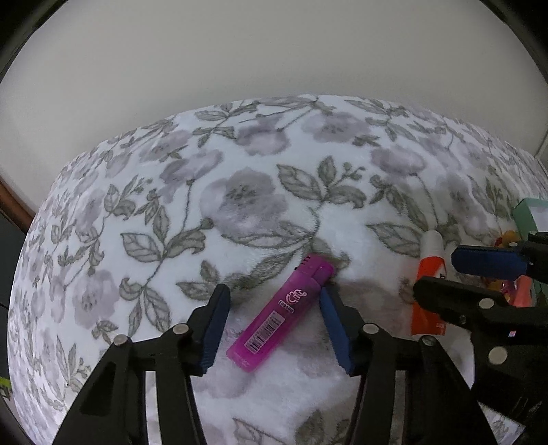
Measured point to point, the translucent purple plastic lighter at (281,311) and the floral fleece blanket at (240,192) are 103mm apart.
Subtracting the depth of the translucent purple plastic lighter at (281,311) from that of the floral fleece blanket at (240,192) gives 59mm.
From the lens, point (313,407) is about 90mm away.
Depth comparison of point (381,134) and point (373,231): the farther is point (381,134).
From where the picture was taken, point (336,328) is about 85mm away.
